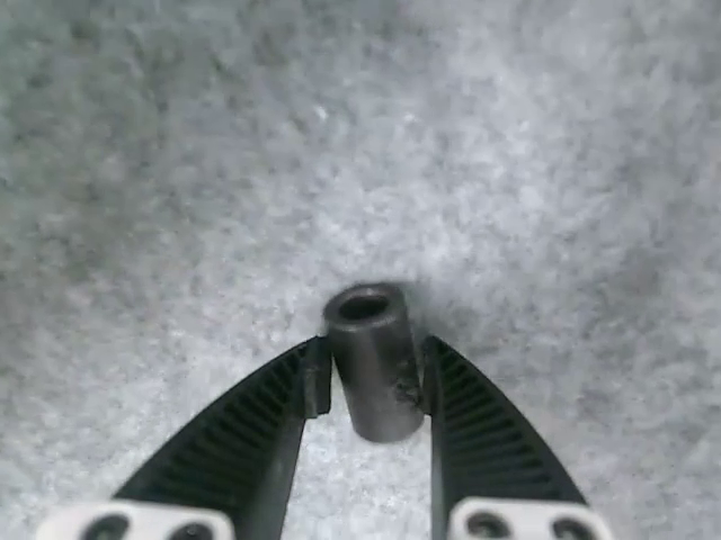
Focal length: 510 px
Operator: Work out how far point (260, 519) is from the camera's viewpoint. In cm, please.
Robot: 8.2 cm
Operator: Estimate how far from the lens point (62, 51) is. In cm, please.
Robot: 10.0 cm
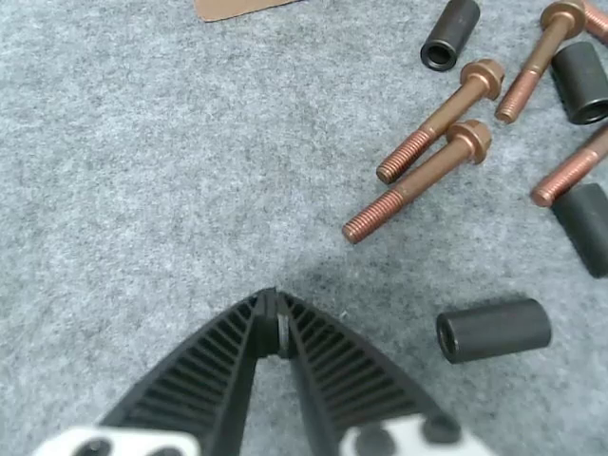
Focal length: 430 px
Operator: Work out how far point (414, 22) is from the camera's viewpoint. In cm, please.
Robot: 22.8 cm
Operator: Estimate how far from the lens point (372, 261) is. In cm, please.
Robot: 17.5 cm
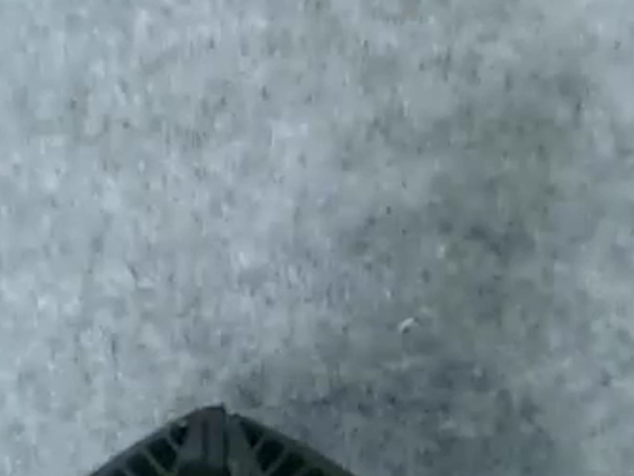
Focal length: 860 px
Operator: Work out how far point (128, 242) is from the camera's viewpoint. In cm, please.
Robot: 16.5 cm
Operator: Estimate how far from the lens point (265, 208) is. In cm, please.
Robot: 17.0 cm
